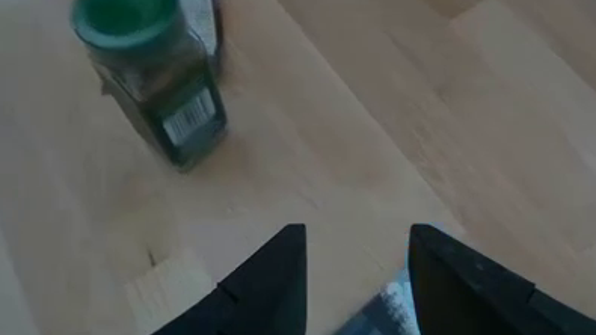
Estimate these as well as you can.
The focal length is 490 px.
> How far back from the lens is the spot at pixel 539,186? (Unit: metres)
0.276 metres.
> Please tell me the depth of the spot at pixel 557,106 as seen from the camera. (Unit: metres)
0.298 metres.
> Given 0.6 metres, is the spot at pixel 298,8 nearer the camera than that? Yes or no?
Yes.
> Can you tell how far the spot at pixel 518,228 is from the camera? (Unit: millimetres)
266 millimetres.
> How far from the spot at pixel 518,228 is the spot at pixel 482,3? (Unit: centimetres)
16.3 centimetres.
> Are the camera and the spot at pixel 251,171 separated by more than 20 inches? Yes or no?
No.
